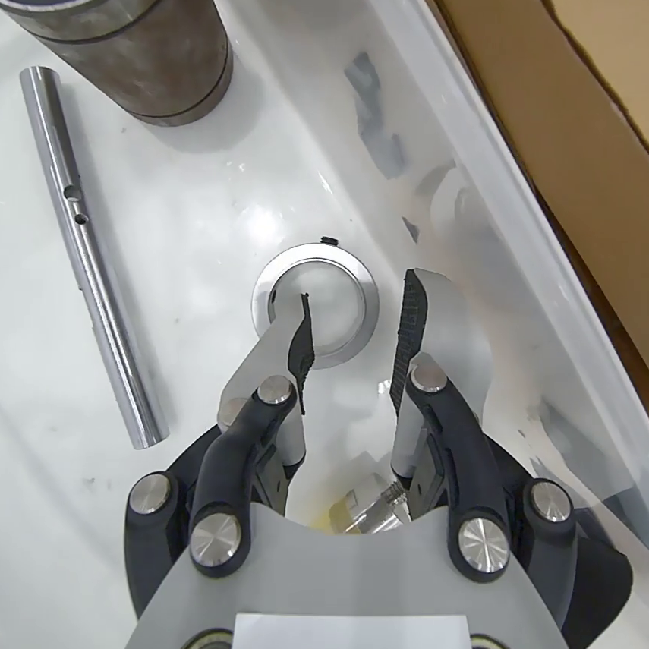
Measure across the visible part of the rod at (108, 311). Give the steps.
Physical size ≈ 15.5 cm
Opposite edges: (32, 67), (150, 446)
Apparent size = √((150 - 32)² + (446 - 67)²) = 397 px
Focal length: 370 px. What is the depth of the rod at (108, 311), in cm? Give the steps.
Distance = focal length · physical size / apparent size = 370 · 15.5 / 397 = 14.4 cm
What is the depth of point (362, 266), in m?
0.15
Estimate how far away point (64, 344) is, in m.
0.15
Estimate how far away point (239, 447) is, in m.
0.08
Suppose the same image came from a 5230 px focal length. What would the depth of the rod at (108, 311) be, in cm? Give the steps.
Distance = focal length · physical size / apparent size = 5230 · 15.5 / 397 = 204.2 cm
